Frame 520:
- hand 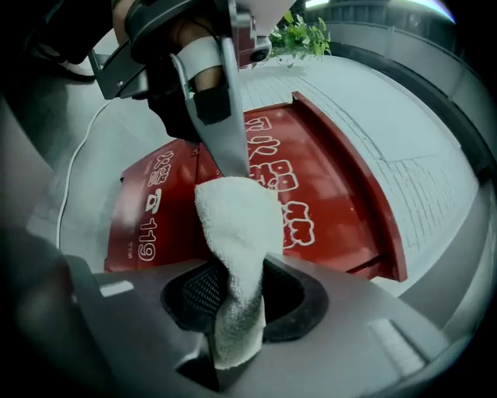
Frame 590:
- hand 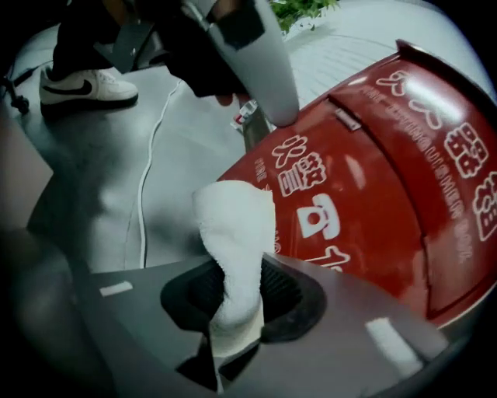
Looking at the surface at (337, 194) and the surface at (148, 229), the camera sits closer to the surface at (337, 194).
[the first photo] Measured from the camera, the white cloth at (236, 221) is 88 mm away.
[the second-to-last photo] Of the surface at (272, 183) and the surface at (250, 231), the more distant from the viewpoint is the surface at (272, 183).
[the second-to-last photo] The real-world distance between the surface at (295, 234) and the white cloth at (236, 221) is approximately 65 mm.
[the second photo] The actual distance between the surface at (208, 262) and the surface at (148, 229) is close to 209 mm.
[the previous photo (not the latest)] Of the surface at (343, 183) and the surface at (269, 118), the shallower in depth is the surface at (343, 183).
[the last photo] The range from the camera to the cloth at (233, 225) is 85 mm.
